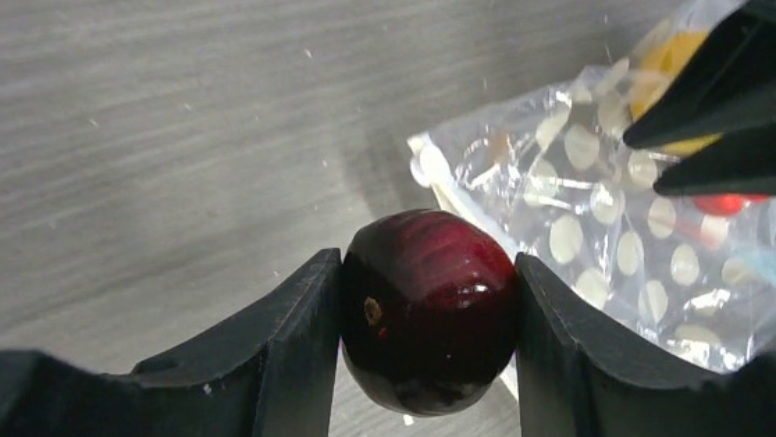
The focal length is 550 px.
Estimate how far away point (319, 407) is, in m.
0.113
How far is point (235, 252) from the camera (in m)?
0.241
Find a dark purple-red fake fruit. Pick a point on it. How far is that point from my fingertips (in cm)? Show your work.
Where the fingertips would meet: at (425, 260), depth ≈ 14.9 cm
Dark purple-red fake fruit: at (429, 327), depth ≈ 11.9 cm
Forward = object depth - fingertip depth = 11.9 - 14.9 = -3.0 cm
Right of the fingertips ≈ 0.1 cm
Down from the fingertips ≈ 1.1 cm
Distance = √(forward² + right² + down²) = √((-3.0)² + 0.1² + 1.1²) = 3.2 cm
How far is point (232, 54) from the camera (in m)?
0.244
